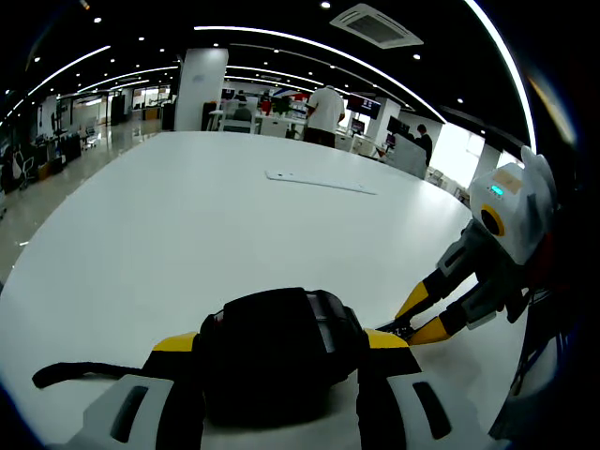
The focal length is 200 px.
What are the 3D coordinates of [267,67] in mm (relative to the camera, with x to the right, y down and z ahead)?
(-694, -5451, 4614)

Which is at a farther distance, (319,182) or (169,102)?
(169,102)

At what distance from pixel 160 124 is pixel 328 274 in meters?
5.87

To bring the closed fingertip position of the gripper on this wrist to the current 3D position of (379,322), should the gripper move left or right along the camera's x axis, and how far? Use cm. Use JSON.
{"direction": "right", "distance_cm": 8.6}

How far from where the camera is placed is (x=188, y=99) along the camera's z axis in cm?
367.0

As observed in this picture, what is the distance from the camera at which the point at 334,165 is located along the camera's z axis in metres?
0.62

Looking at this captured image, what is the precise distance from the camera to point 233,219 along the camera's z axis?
0.26 metres

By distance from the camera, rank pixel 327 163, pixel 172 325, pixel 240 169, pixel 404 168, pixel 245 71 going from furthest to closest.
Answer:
pixel 245 71 → pixel 404 168 → pixel 327 163 → pixel 240 169 → pixel 172 325

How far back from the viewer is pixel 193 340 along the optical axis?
0.276ft

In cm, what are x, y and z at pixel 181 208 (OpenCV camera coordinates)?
(-15.2, -4.2, 25.0)

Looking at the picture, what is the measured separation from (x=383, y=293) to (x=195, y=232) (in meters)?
0.23

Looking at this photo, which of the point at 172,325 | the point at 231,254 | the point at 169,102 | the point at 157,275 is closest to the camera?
the point at 172,325

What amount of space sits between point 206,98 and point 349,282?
5.60m

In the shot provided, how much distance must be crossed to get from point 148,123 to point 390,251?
5.94 meters

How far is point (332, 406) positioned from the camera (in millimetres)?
101

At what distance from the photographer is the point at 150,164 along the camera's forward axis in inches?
14.14

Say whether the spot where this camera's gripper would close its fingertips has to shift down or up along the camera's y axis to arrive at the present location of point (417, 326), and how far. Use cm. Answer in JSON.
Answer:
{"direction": "down", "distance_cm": 3.9}

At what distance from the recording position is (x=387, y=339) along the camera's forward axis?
0.276ft

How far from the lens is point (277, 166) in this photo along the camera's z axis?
1.556 feet

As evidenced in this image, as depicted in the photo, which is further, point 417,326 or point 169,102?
point 169,102

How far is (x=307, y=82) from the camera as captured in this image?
522.3cm

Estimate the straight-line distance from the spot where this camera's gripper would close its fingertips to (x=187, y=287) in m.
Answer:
0.10

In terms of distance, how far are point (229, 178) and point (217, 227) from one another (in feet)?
0.53

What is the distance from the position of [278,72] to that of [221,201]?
23.161 ft

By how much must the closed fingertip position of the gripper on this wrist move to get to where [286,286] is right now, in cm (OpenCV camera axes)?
(-0.6, -1.2, 7.1)

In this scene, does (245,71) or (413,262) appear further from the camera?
(245,71)

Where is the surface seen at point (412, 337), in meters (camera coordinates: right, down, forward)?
(0.118, 0.095, 0.147)
